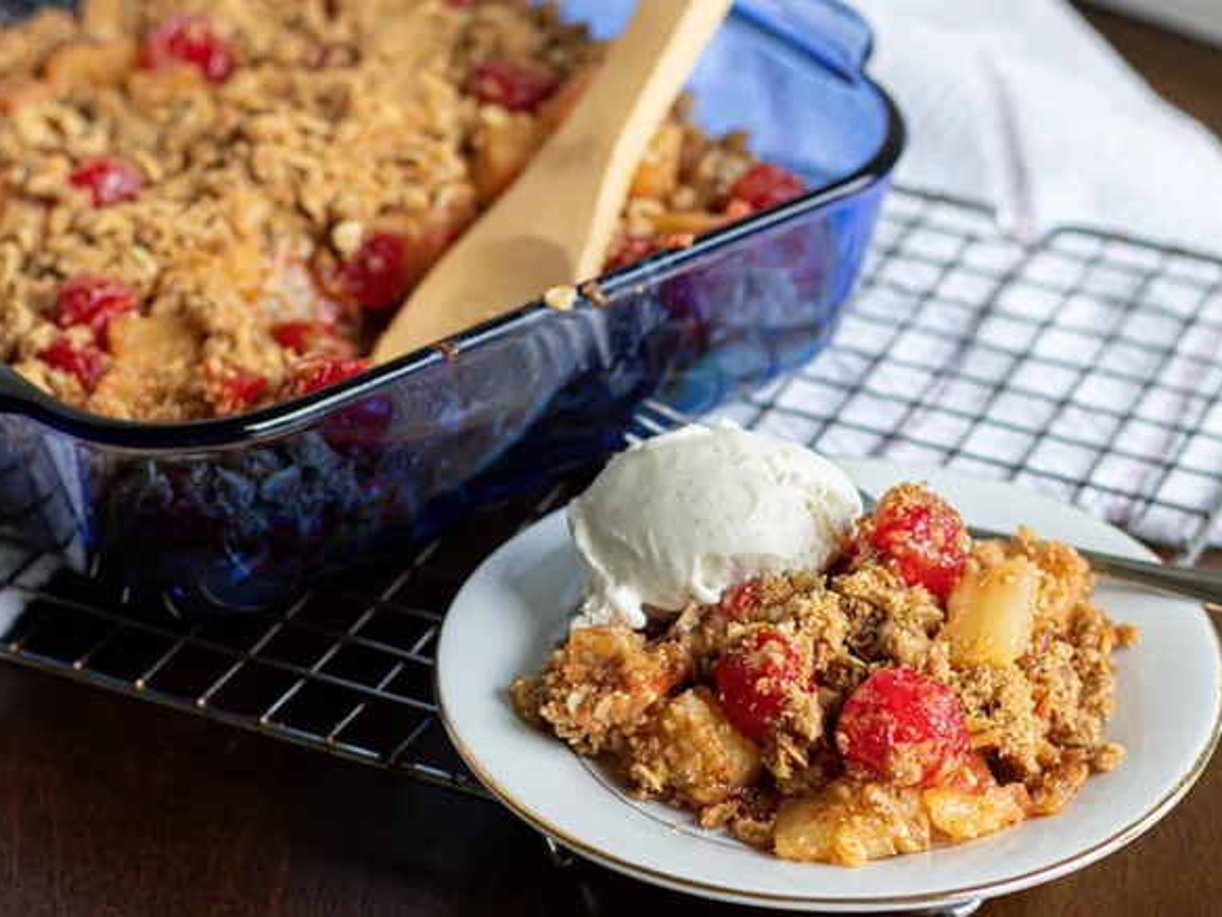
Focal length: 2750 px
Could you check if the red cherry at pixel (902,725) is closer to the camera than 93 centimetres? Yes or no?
yes

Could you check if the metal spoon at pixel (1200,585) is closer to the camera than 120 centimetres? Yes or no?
yes

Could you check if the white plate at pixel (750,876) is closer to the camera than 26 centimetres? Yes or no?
no

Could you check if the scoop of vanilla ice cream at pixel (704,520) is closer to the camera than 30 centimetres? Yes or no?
no

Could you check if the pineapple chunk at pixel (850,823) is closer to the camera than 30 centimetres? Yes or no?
no

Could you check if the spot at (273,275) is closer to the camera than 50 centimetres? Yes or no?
no

